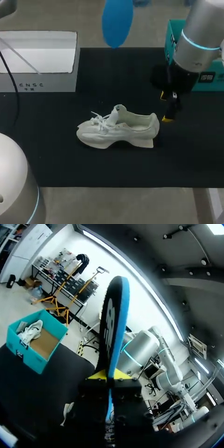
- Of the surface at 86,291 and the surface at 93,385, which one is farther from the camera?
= surface at 86,291
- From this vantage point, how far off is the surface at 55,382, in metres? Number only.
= 0.47
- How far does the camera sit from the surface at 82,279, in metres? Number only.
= 2.54
